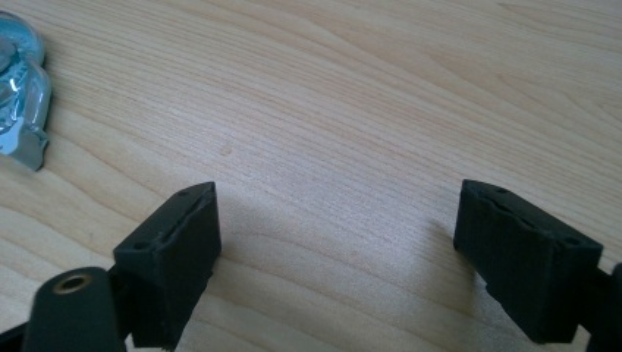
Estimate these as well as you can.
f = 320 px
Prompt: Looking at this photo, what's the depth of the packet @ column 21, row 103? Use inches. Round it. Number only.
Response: 5

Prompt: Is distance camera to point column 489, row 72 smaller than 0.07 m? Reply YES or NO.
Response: NO

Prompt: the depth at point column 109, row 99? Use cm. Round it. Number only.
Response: 13

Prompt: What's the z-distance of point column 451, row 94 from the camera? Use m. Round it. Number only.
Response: 0.14

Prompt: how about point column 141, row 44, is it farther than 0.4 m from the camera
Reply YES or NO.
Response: NO

